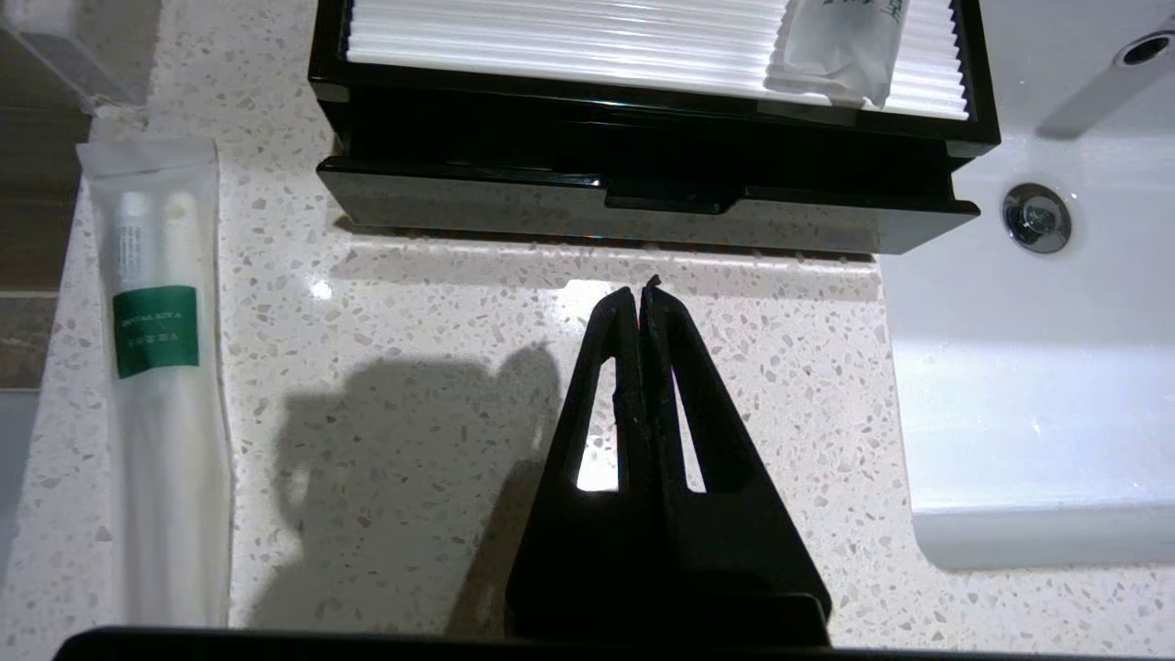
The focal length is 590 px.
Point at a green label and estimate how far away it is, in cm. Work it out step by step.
Position in the image: (157, 342)
Endpoints: (153, 288), (158, 367)
Size in the image = √((158 − 153)² + (367 − 288)²) = 79 px
Actual size ≈ 2.7 cm
Depth = focal length × actual size / size in the image = 590 × 2.7 / 79 = 20.2 cm
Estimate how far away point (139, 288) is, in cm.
19.7
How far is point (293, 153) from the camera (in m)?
0.229
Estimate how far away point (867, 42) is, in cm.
17.6
